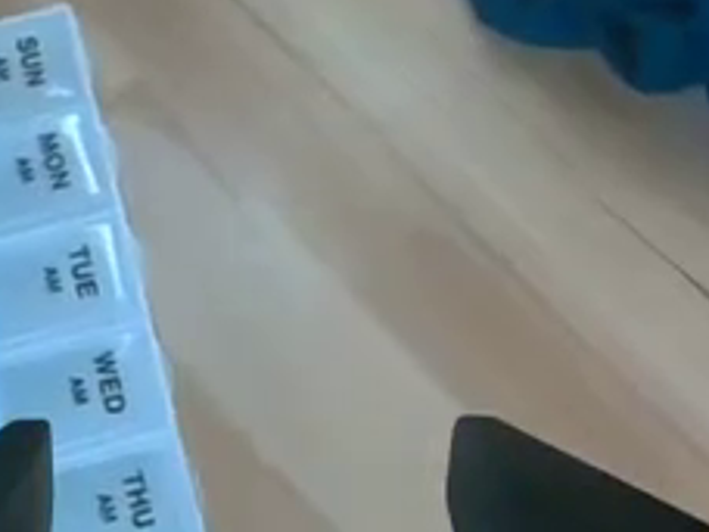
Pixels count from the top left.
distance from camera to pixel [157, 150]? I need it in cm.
27.3 cm

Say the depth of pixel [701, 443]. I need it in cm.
27.7 cm

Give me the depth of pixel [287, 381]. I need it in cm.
26.6 cm

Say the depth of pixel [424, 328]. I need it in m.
0.273 m

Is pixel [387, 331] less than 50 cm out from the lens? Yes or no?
yes

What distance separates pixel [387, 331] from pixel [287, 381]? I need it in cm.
2.9 cm

